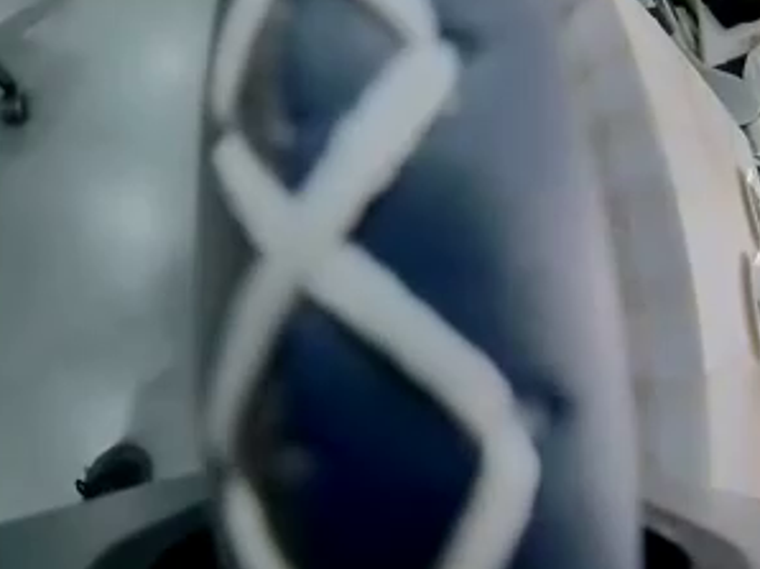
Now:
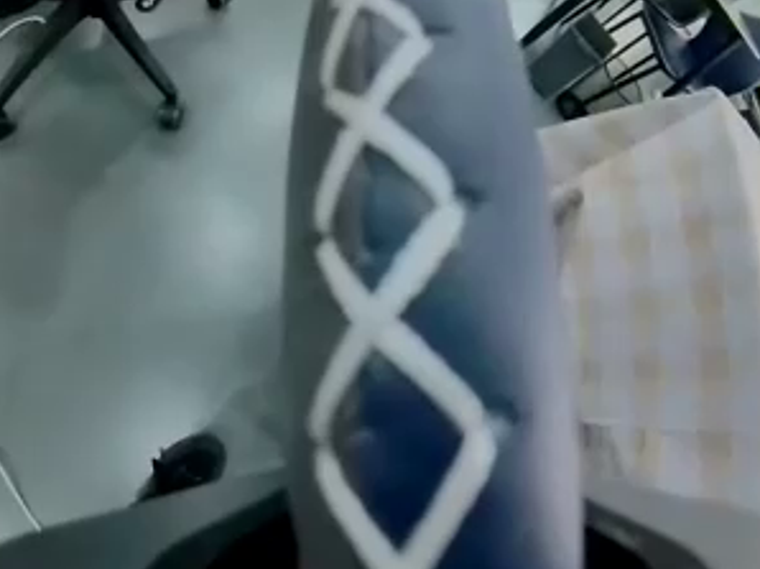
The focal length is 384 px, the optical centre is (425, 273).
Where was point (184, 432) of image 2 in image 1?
[106, 443]
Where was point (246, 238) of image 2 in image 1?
[120, 224]
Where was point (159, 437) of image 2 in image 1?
[82, 454]
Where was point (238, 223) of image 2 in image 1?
[109, 209]
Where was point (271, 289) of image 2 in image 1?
[159, 274]
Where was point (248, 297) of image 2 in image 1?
[136, 288]
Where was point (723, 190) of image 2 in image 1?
[620, 90]
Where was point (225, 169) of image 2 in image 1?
[86, 153]
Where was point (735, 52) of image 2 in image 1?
out of view
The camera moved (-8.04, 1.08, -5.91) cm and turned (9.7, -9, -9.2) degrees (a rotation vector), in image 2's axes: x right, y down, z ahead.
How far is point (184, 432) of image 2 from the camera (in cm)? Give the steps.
Same point in image 1: (106, 443)
Lens distortion: too large to triangulate
Depth by eye ≈ 63.9 cm
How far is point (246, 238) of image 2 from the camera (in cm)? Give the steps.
Same point in image 1: (120, 224)
Lens distortion: too large to triangulate
Depth by eye ≈ 77.5 cm
